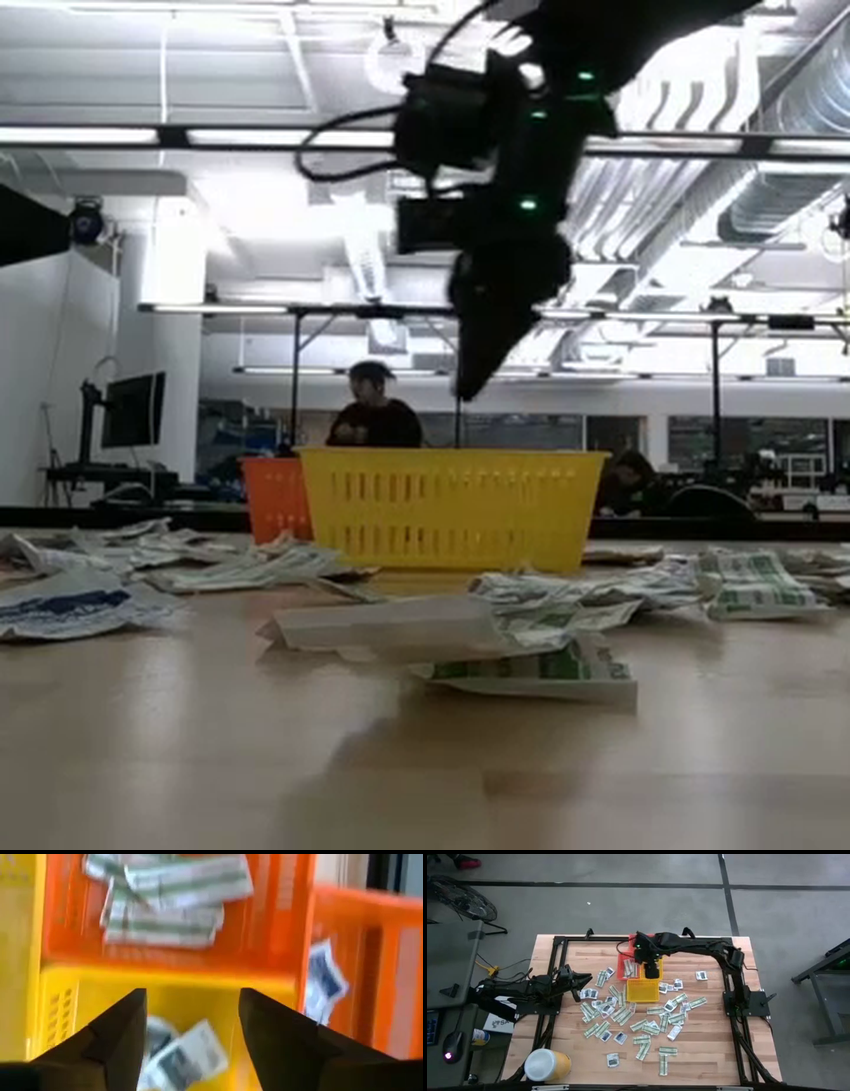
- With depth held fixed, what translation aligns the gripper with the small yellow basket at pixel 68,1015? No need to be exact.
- left by 78mm / down by 53mm
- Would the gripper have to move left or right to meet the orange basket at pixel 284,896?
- right
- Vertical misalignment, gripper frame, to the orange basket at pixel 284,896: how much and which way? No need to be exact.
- up by 22mm
